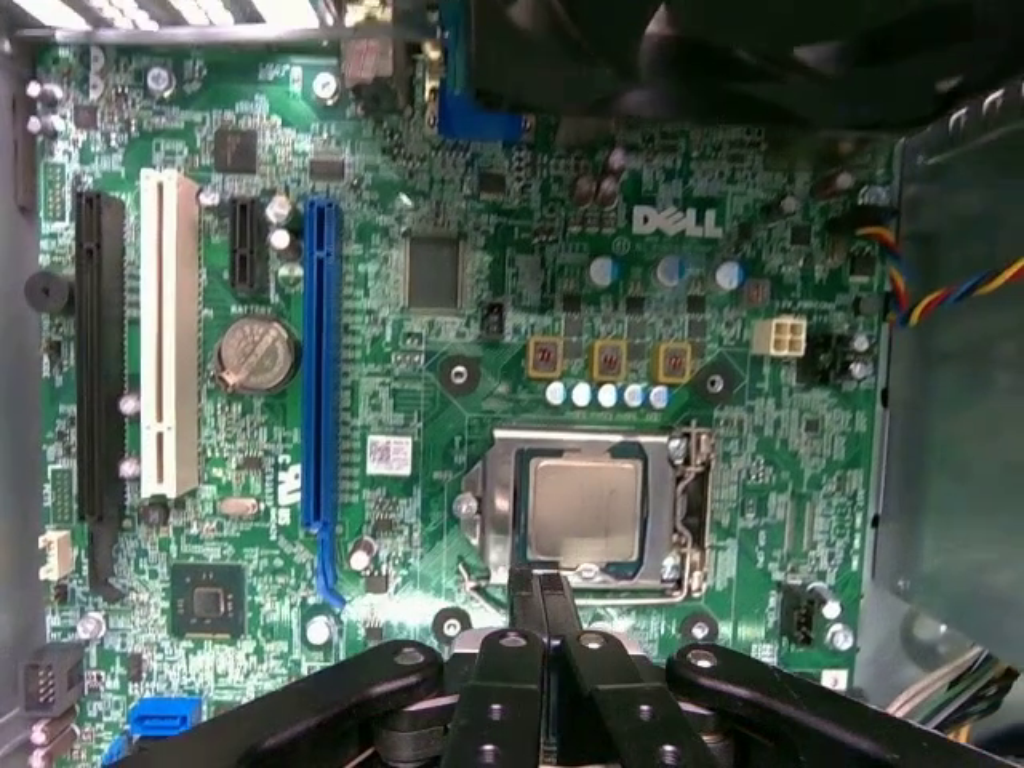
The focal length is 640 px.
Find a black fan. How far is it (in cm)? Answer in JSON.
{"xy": [869, 64], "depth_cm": 11.7}
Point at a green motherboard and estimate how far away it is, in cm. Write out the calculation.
Position in the image: (605, 335)
Edge pixels: (45, 405), (877, 405)
Size in pixels = 877 − 45 = 832 px
Real size ≈ 24.4 cm
Distance = focal length × real size ÷ size in pixels = 640 × 24.4 ÷ 832 = 18.8 cm
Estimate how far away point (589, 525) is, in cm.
18.3
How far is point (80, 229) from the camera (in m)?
0.169
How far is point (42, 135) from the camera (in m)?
0.174
